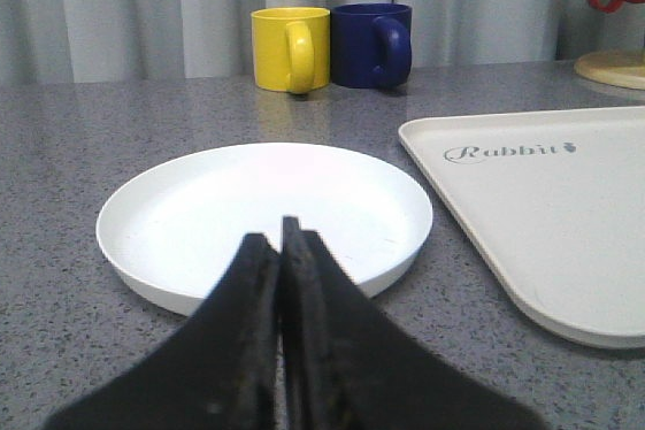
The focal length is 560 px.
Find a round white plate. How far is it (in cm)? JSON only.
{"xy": [170, 229], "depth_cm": 33.9}
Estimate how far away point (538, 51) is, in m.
0.701
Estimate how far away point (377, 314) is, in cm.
8.4
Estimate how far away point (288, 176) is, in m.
0.395
